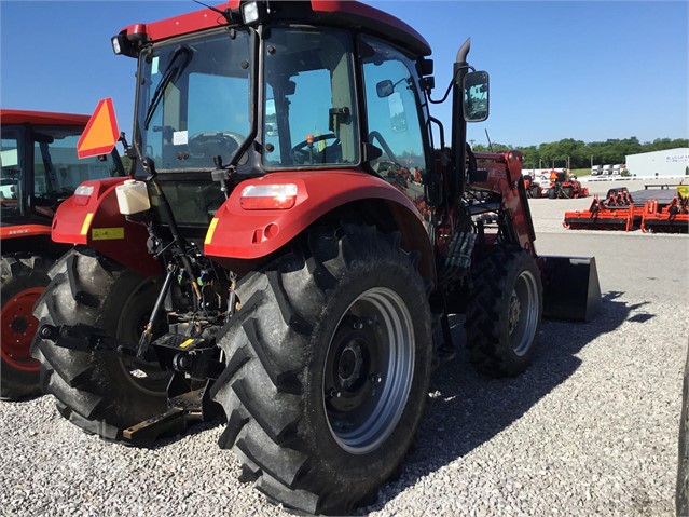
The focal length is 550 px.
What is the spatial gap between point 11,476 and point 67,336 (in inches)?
36.5

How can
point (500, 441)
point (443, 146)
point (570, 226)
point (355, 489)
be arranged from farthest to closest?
point (570, 226), point (443, 146), point (500, 441), point (355, 489)

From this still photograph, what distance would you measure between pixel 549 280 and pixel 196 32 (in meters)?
4.51

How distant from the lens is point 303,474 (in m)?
2.42

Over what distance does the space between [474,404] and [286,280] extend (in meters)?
2.10

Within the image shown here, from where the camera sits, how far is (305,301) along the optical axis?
2.42m

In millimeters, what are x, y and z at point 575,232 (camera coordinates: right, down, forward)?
(6296, -706, 15031)

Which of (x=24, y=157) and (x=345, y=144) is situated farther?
(x=24, y=157)

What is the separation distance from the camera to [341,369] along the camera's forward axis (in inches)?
114

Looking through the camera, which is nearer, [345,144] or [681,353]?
[345,144]

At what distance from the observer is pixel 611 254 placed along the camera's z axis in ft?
36.6

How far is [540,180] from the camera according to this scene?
3347 cm

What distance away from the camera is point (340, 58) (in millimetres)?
3055

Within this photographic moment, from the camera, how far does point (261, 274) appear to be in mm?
2504

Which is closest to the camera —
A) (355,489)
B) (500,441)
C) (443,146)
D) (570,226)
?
(355,489)

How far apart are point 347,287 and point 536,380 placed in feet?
8.15

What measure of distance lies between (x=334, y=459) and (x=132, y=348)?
4.33ft

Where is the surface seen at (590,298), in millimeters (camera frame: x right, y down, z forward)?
(2632, 427, 5898)

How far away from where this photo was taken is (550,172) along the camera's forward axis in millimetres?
34281

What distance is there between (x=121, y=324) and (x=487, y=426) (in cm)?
240

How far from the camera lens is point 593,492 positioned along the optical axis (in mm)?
2770

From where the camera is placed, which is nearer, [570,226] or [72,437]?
[72,437]

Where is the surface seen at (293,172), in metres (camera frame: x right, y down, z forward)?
(-0.26, -0.44, 2.82)
